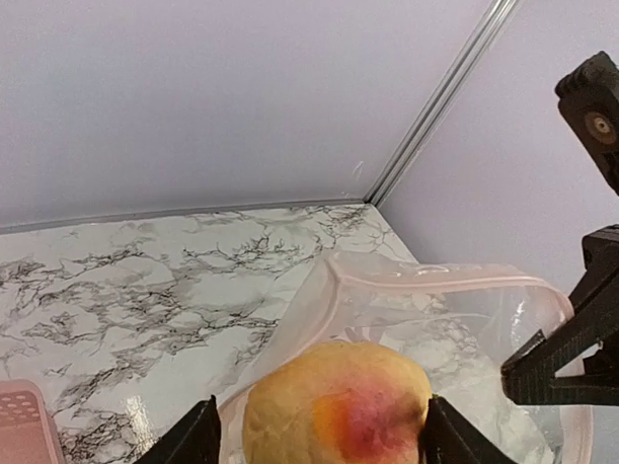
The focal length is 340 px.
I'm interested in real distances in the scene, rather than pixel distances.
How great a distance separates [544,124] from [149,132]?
65.3 cm

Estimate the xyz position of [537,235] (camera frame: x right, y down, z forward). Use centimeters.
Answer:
(42.2, 0.4, 53.8)

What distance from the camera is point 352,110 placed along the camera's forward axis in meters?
0.584

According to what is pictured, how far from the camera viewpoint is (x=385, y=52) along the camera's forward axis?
1.679ft

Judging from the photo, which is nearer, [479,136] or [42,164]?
[42,164]

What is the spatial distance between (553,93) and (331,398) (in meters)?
0.662

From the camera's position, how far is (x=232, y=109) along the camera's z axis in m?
0.464

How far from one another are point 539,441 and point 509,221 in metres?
0.441

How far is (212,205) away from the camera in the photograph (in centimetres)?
58.3

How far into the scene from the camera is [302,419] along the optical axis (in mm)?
77

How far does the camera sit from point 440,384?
487mm

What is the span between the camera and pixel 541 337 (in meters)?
0.103

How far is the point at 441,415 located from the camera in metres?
0.077

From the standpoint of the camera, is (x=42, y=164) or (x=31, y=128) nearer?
(x=31, y=128)

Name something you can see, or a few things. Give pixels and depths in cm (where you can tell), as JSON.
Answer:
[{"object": "clear zip-top bag", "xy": [443, 306]}, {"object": "red blush", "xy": [337, 411], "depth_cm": 7.6}]

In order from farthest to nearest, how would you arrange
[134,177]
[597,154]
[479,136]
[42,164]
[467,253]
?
[467,253]
[479,136]
[134,177]
[42,164]
[597,154]

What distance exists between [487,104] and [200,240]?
1.940 feet

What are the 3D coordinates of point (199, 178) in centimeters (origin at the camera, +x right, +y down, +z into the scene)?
(-17.7, -8.5, 52.6)
